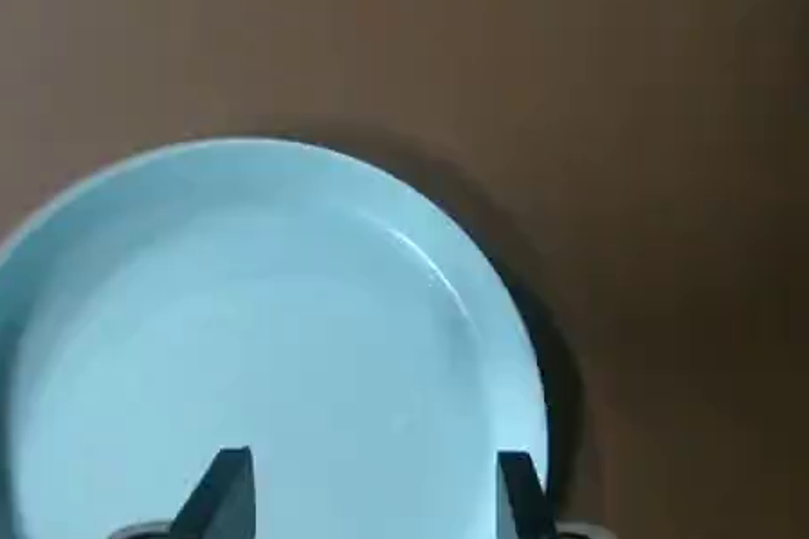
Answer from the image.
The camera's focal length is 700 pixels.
Prompt: I need to know whether the blue plate @ (227, 374) is less than 5 inches from the hand's fingertips. Answer yes or no.
Response: yes

